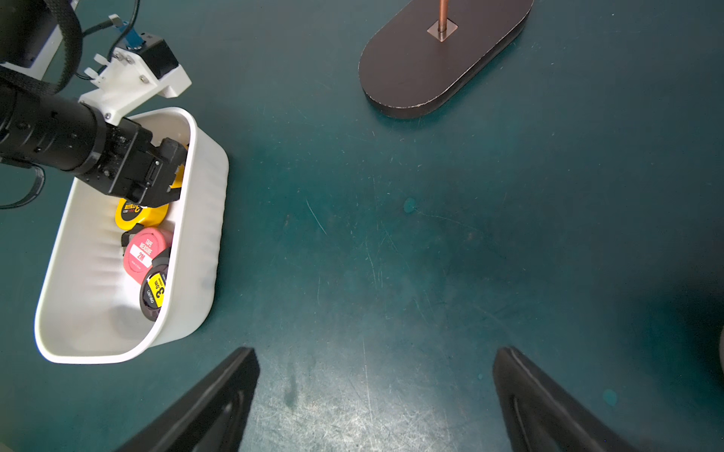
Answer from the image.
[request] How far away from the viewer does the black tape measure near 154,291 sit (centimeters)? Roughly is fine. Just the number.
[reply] 27
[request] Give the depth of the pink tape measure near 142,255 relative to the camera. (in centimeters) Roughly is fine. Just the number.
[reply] 30
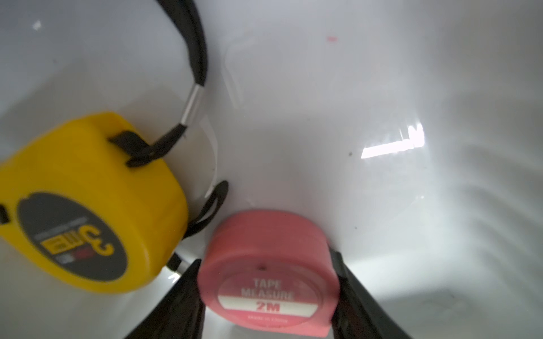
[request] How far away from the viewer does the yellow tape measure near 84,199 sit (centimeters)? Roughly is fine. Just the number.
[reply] 5
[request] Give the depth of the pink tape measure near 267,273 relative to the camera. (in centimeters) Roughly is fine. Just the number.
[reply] 7
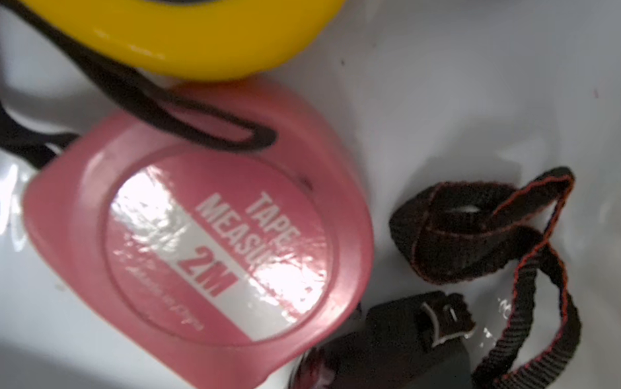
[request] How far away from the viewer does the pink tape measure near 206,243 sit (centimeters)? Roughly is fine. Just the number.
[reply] 9
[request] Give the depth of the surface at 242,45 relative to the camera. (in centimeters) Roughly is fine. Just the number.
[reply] 7
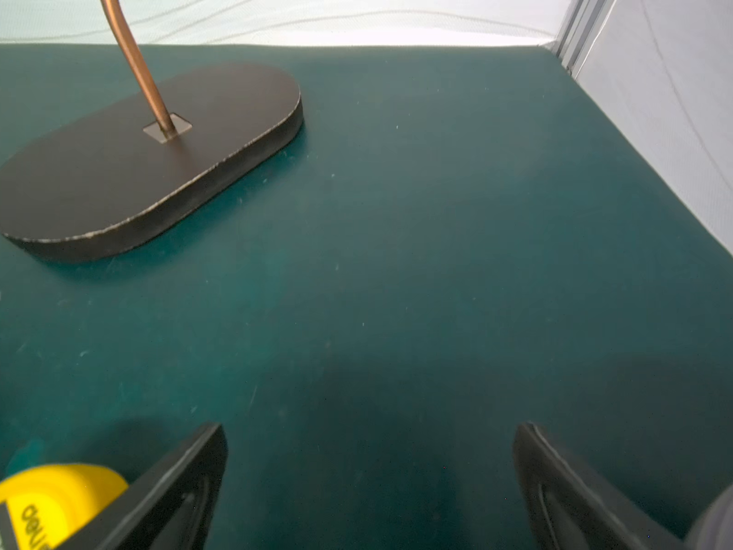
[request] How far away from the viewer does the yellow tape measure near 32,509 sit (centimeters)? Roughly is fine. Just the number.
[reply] 10
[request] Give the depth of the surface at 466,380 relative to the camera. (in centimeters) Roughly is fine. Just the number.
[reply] 16
